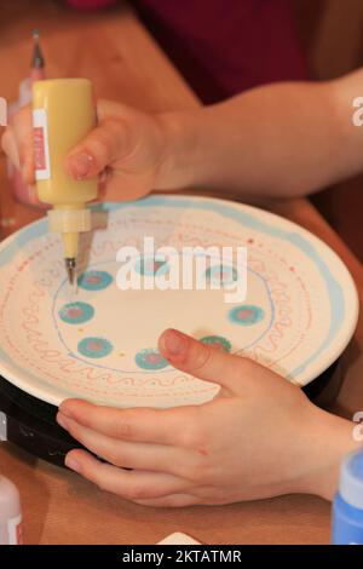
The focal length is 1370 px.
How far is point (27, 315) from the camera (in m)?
0.803
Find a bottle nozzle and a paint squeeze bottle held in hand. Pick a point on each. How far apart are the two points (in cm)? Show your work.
Bottle nozzle: at (36, 52), depth ≈ 92.8 cm
Paint squeeze bottle held in hand: at (52, 151), depth ≈ 80.2 cm
Difference across the image ≈ 8.3 cm
Depth difference = 92.8 - 80.2 = 12.6 cm
Total distance = sqrt(difference across the image^2 + depth difference^2) = sqrt(8.3^2 + 12.6^2) = 15.1 cm
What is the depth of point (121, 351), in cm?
77.5
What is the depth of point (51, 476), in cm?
73.8
